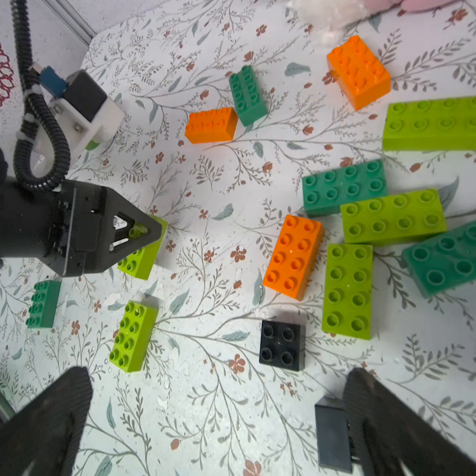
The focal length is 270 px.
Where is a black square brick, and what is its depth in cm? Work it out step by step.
Pixel: (281, 345)
Endpoints: (260, 344), (302, 347)
Span in pixels = sqrt((302 - 260)**2 + (347 - 344)**2) = 42 px
Actual span ~ 3.3 cm
Distance from the camera = focal length * actual span / span in pixels = 270 * 3.3 / 42 = 21.2 cm
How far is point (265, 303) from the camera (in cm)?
24.7
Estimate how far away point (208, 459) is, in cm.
23.1
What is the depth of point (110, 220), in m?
0.21
